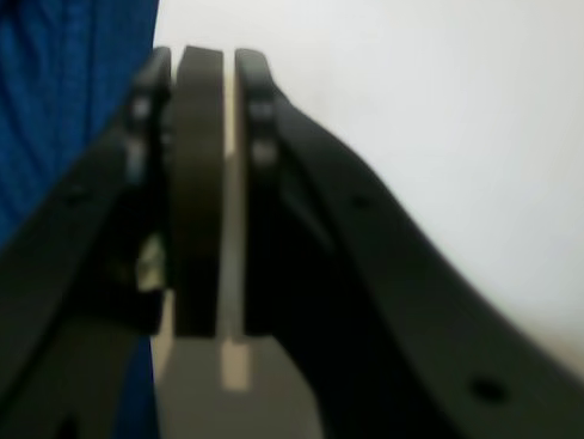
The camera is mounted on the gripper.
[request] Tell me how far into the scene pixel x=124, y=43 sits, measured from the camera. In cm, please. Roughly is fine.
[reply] roughly 16 cm
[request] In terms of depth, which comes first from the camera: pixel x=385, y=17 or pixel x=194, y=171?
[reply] pixel x=194, y=171
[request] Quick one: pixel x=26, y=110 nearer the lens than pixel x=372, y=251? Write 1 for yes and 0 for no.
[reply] 0
